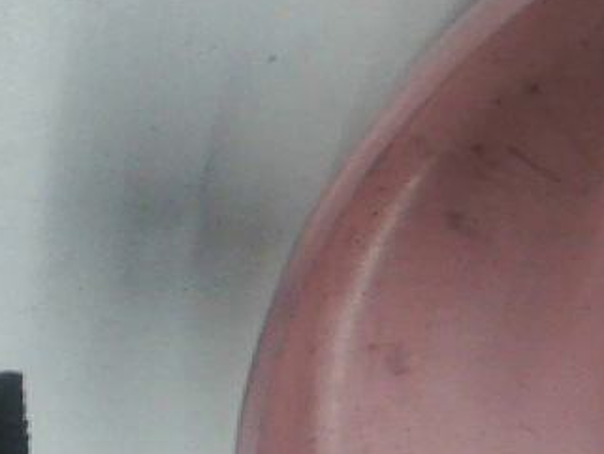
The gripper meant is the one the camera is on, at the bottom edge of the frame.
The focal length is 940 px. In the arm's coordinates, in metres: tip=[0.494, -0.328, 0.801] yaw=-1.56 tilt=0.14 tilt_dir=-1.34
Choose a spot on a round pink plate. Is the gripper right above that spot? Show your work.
Round pink plate: at (531, 345)
Where the gripper would land: (354, 336)
Offset right in the image ≈ 0.028 m
Offset up in the image ≈ -0.003 m
Image right, in the arm's axes = (cos(yaw), sin(yaw)) = (cos(-1.56), sin(-1.56)) = (0.011, -1.000)
Image up, in the arm's axes = (-sin(yaw), cos(yaw)) = (1.000, 0.011)
Move = offset right · image right + offset up · image up = 0.028 · (0.011, -1.000) + (-0.003) · (1.000, 0.011) = (-0.003, -0.028) m
New position = tip + move = (0.494, -0.328) + (-0.003, -0.028) = (0.491, -0.356) m
Distance to move = √((-0.003)² + (-0.028)²) = 0.028 m
Lined up (within 0.02 m)? 0.028 ≥ 0.02, so no
